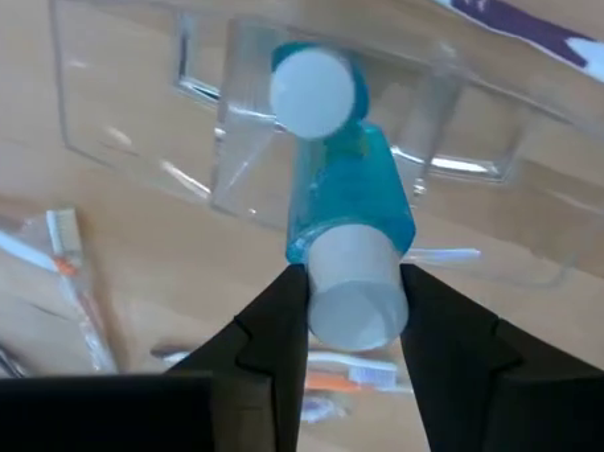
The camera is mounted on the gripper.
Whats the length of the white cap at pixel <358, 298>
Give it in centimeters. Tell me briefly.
2.8 centimetres, roughly.
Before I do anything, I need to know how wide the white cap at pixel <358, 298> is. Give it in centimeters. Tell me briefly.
I'd estimate 1.9 centimetres.
